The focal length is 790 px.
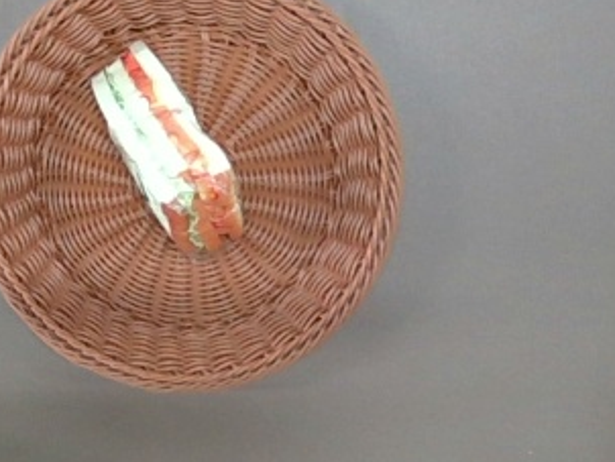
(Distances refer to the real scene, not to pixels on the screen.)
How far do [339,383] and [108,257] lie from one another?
0.674ft

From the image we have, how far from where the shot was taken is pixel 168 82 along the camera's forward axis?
0.519 meters

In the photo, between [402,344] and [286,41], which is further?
[402,344]

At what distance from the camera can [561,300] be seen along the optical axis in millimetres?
635

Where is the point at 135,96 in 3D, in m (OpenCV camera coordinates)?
(-0.113, -0.087, 0.514)

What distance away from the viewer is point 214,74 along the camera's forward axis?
571 mm

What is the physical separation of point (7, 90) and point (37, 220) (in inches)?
3.88

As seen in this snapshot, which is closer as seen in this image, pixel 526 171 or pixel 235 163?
pixel 235 163

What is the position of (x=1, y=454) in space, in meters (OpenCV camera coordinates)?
(-0.247, 0.180, 0.601)

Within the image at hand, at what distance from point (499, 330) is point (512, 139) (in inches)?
5.78

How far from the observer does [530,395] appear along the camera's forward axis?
2.112 ft

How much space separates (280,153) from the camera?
583mm

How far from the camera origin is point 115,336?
1.844 ft

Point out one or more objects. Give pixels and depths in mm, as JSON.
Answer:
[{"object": "sandwich", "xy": [168, 147], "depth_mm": 477}, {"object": "basket", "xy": [47, 283], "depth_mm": 553}]

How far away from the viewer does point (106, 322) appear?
0.568 meters

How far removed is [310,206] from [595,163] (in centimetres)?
21.7

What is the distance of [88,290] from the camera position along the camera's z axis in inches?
22.57

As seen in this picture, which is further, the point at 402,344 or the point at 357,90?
the point at 402,344
